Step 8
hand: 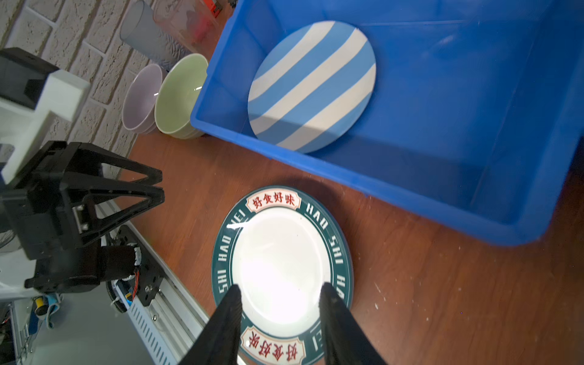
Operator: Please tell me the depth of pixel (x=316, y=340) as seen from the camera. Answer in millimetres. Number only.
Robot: 229
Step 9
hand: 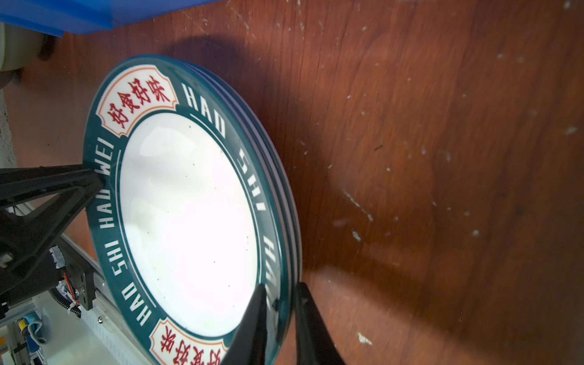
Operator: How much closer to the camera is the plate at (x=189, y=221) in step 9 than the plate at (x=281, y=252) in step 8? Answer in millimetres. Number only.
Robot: 144
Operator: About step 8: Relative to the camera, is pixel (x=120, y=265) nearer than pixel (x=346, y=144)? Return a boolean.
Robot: False
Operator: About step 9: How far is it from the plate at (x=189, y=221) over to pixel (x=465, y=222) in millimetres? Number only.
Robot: 154
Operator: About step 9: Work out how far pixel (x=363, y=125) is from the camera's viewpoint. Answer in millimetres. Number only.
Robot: 97
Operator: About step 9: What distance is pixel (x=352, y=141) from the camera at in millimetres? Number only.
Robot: 100
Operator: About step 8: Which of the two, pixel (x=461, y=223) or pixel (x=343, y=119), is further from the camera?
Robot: pixel (x=343, y=119)
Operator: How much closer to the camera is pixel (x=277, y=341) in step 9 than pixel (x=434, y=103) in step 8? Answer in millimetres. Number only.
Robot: 149
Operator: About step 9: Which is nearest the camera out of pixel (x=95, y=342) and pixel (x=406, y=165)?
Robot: pixel (x=406, y=165)
